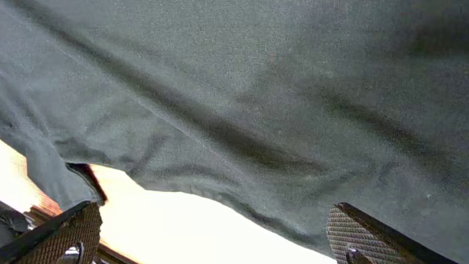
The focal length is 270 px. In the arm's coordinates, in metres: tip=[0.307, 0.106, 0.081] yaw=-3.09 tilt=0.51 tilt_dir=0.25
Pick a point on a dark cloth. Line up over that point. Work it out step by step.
Dark cloth: pixel (269, 90)
Spot straight below the gripper: (284, 111)
Error right in the image ~ -0.011 m
Error up in the image ~ 0.012 m
Image right, in the arm's axes = (cos(yaw), sin(yaw)) = (cos(-3.09), sin(-3.09)) = (-0.999, -0.052)
Image up, in the arm's axes = (-sin(yaw), cos(yaw)) = (0.052, -0.999)
Move = error right * image right + error up * image up = -0.011 * (-0.999, -0.052) + 0.012 * (0.052, -0.999) = (0.012, -0.011) m
Goal = tip + move = (0.307, 0.106) + (0.012, -0.011) = (0.319, 0.095) m
Distance to move = sqrt(0.012**2 + (-0.011)**2) = 0.016 m
Lined up before the move (within 0.02 m)? 0.016 < 0.02, so yes
